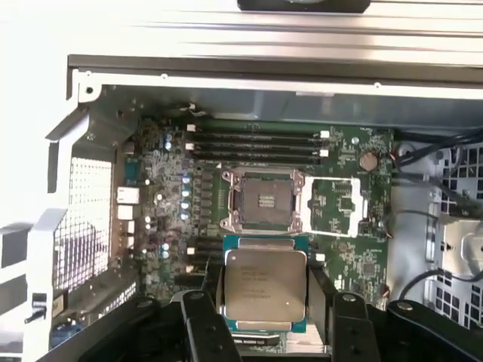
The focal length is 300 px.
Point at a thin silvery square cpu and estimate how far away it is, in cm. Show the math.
Location: (264, 285)
Edge pixels: (263, 329), (265, 236)
Size in pixels = √((265 - 263)² + (329 - 236)²) = 93 px
True size ≈ 4.8 cm
Depth = focal length × true size / size in pixels = 300 × 4.8 / 93 = 15.5 cm
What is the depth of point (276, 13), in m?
0.189
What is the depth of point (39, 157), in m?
0.210
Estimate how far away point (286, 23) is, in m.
0.189
